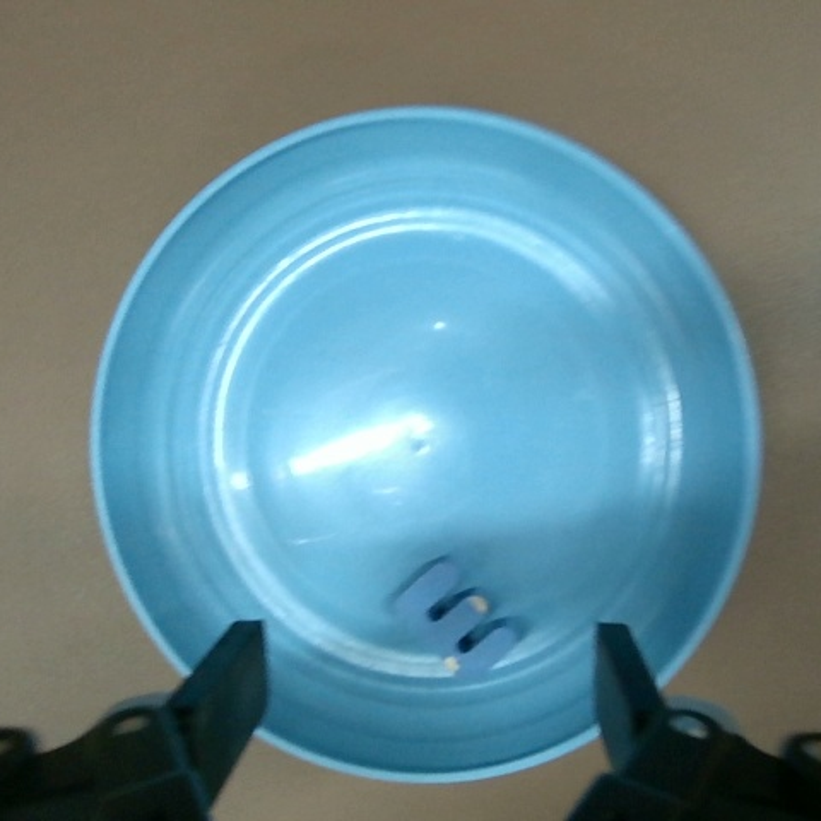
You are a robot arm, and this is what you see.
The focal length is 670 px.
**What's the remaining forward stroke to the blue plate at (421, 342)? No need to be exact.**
Approx. 0.06 m.

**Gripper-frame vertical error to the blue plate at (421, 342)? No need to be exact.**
0.08 m up.

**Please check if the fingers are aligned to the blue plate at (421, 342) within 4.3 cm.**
No

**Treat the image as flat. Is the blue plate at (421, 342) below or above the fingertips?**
Above.

